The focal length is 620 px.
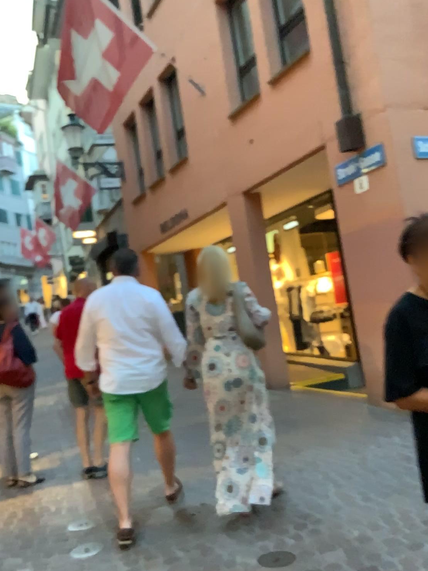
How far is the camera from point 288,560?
3112 mm

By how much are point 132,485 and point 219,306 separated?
5.39 ft

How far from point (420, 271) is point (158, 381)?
7.44 feet

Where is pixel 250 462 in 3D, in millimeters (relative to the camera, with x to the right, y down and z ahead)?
(219, 1055, 3717)

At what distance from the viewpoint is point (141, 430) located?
4.13 metres

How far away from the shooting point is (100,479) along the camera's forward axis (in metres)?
4.97

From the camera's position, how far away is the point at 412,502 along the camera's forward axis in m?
3.65

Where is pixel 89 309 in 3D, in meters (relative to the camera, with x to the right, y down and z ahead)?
(-0.81, 0.15, 4.04)

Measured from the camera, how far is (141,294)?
13.0 feet

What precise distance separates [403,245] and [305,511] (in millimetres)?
2219

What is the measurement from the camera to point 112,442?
3.91 metres

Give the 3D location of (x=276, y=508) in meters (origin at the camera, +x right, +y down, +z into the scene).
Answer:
(0.38, 1.37, 3.82)

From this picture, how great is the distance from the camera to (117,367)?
394 cm

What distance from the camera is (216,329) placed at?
154 inches

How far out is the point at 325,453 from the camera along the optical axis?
4.79 metres
